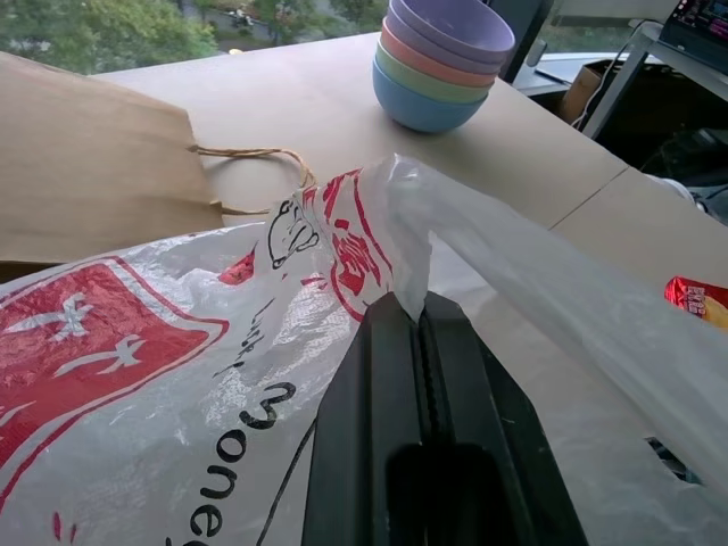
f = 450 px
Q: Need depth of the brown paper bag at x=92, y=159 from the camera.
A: About 27.4 cm.
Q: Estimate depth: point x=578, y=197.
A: About 47.3 cm.
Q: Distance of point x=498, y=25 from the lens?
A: About 42.7 cm.
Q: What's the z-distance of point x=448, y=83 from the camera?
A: About 39.7 cm.
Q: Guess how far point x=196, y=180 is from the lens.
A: About 32.2 cm.
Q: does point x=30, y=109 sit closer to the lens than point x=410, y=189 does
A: No.
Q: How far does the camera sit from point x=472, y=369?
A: About 6.8 cm.
